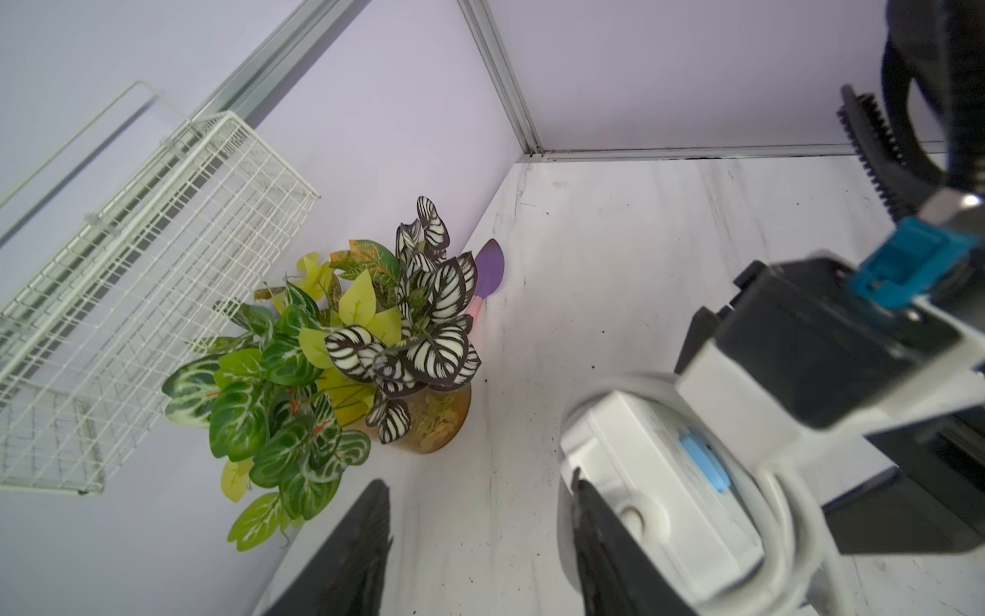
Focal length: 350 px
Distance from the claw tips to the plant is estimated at 25.7 centimetres.
